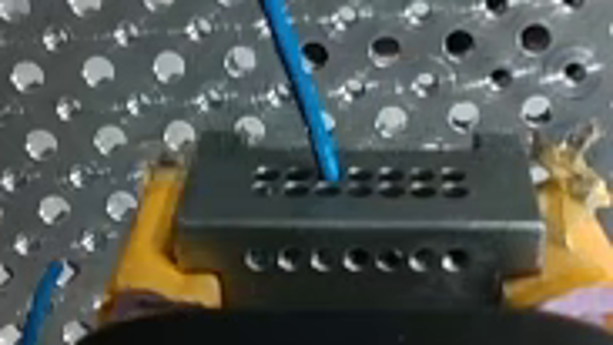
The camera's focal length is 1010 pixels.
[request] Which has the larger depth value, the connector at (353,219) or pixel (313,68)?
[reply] pixel (313,68)
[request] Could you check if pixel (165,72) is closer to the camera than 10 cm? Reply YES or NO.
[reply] NO
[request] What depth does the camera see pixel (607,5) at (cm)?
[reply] 27.9 cm
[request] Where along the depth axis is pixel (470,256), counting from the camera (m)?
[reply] 0.118 m
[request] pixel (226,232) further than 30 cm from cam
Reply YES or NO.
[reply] NO
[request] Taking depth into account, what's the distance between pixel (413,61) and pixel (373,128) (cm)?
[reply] 2.3 cm
